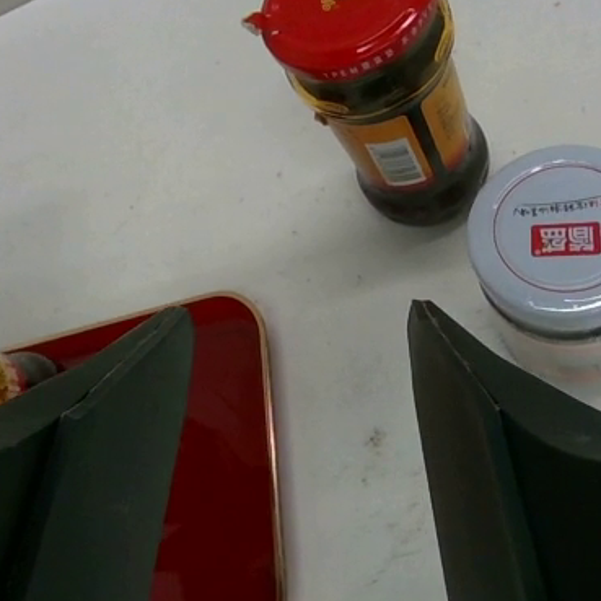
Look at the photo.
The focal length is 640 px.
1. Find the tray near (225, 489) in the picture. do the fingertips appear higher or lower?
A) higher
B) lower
A) higher
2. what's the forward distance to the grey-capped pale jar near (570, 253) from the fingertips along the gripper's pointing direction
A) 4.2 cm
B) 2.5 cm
A) 4.2 cm
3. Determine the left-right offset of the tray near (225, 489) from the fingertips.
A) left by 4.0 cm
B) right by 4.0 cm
A) left by 4.0 cm
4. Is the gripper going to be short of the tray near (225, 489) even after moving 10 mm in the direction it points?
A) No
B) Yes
B) Yes
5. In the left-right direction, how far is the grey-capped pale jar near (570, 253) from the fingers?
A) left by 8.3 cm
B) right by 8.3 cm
B) right by 8.3 cm
